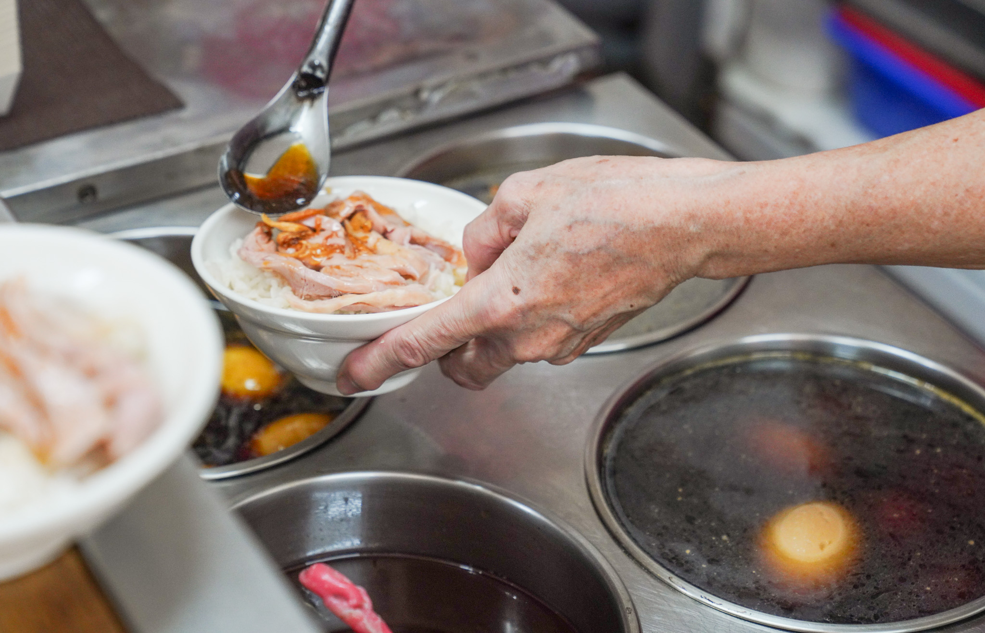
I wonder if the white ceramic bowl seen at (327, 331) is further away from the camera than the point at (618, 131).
No

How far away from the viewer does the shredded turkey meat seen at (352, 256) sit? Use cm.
Around 61.2 centimetres.

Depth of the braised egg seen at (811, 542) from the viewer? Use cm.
Somewhere near 59.8 centimetres.

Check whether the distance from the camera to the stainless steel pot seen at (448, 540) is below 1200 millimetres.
Yes

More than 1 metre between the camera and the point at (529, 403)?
No

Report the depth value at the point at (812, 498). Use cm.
Roughly 62.4 centimetres.

